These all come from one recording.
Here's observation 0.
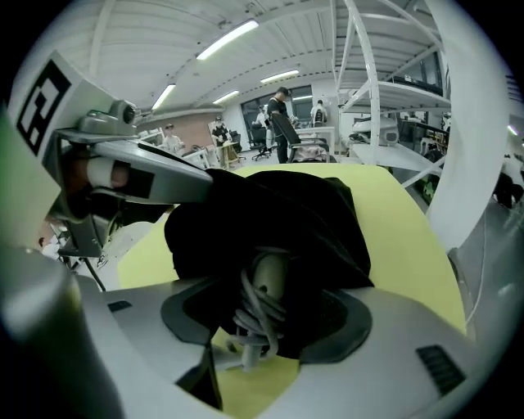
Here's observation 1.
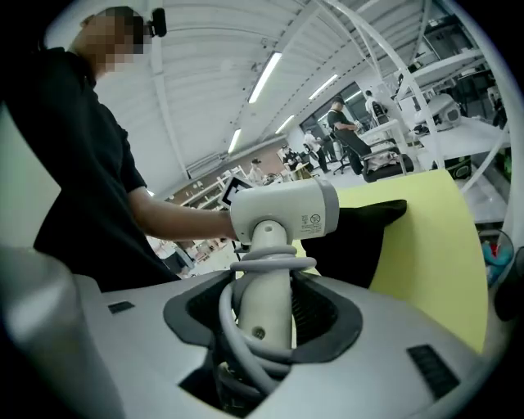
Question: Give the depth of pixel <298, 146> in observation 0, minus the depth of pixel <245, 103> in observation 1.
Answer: -1.63 m

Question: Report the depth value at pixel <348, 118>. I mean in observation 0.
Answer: 3.21 m

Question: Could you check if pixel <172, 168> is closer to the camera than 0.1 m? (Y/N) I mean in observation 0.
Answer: Y

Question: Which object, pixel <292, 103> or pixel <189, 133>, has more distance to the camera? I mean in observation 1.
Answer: Pixel <292, 103>

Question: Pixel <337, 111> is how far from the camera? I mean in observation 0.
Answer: 3.44 m

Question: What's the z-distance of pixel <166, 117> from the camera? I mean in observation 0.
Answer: 3.29 m

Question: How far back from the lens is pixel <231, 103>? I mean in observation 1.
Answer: 2.40 m

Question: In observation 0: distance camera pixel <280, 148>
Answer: 2.27 m

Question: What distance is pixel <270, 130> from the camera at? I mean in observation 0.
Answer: 2.40 m

